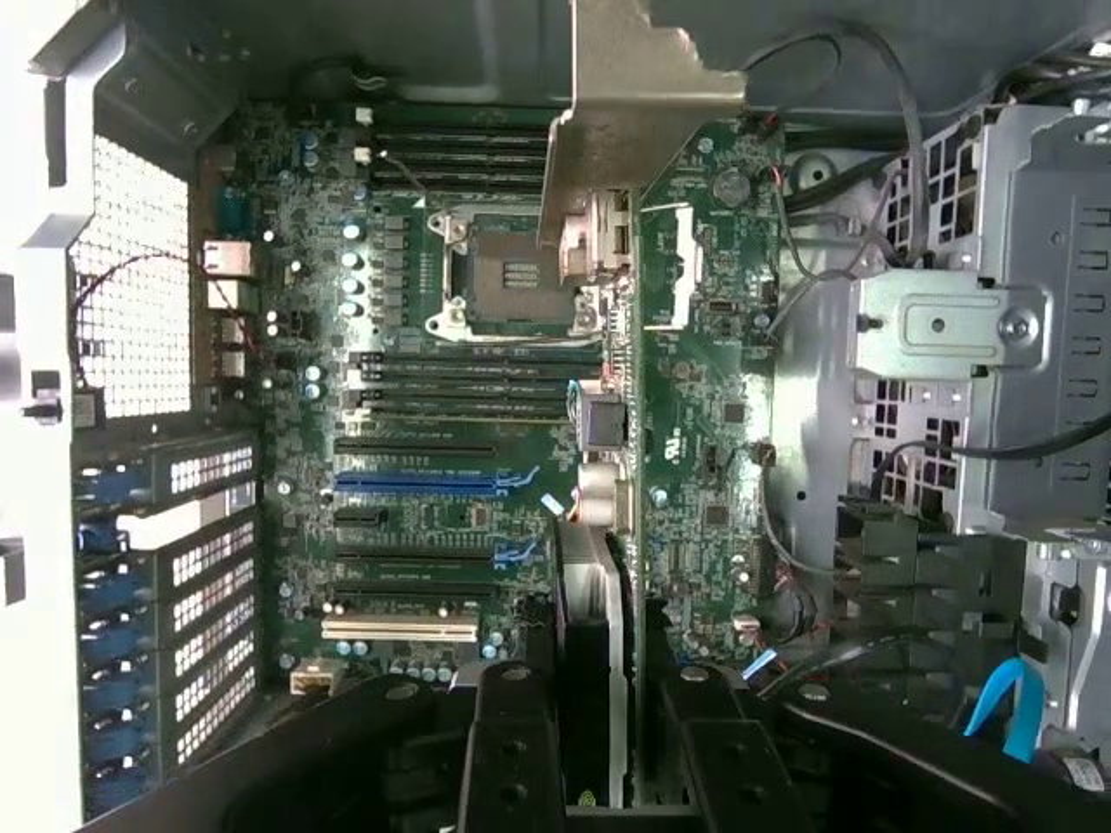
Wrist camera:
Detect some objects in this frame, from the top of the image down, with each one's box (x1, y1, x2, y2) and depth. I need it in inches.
black cable: [286, 54, 361, 101], 13.4 in
green motherboard: [217, 104, 778, 682], 14.9 in
black cable: [785, 128, 906, 153], 15.1 in
black cable: [785, 153, 899, 215], 15.3 in
black memory slot: [368, 380, 566, 403], 14.9 in
black cable: [870, 413, 1111, 502], 12.1 in
black memory slot: [333, 437, 496, 458], 14.8 in
blue expansion slot: [333, 467, 540, 498], 14.8 in
black memory slot: [333, 507, 389, 529], 14.9 in
black memory slot: [335, 543, 491, 566], 15.1 in
black memory slot: [333, 578, 498, 600], 15.2 in
blue plastic latch: [963, 658, 1045, 764], 11.2 in

